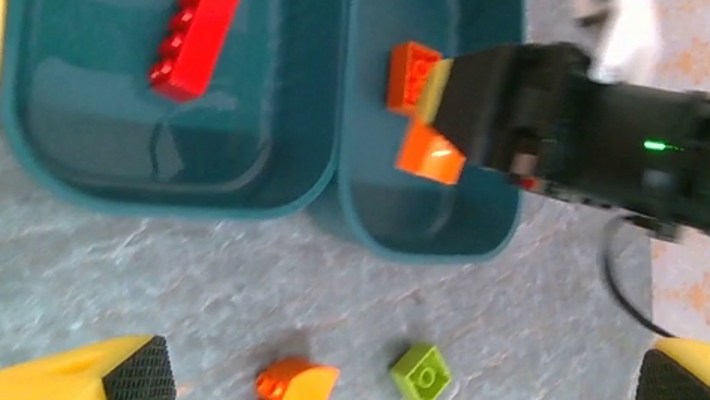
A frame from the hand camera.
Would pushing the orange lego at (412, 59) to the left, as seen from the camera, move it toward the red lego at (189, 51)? yes
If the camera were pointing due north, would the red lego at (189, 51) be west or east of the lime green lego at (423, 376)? west
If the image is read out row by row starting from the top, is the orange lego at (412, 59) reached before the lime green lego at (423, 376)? yes
